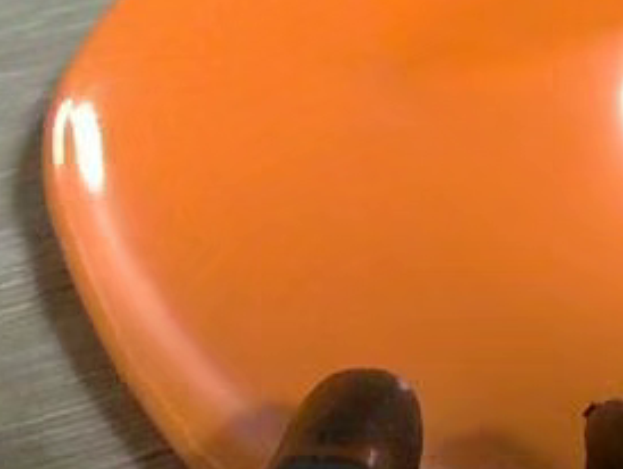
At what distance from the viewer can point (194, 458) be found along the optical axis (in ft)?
0.382

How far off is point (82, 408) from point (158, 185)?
0.041m

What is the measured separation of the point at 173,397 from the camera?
12.3cm

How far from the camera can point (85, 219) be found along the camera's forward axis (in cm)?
14.9

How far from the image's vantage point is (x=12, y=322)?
0.139 meters

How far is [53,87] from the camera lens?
185mm

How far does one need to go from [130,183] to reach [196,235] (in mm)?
17

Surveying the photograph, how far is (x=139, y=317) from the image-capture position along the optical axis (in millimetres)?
134

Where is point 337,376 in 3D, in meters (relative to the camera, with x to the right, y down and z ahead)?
(0.003, 0.015, 0.094)

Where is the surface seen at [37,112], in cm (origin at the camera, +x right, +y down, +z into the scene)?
(-5.0, -2.2, 18.0)

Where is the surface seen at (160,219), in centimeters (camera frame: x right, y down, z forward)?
(-2.3, -0.2, 14.6)

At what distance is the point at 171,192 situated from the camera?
150 mm

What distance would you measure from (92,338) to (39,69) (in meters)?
0.075

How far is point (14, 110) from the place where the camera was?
182 mm

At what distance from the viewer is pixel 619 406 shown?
0.087 m
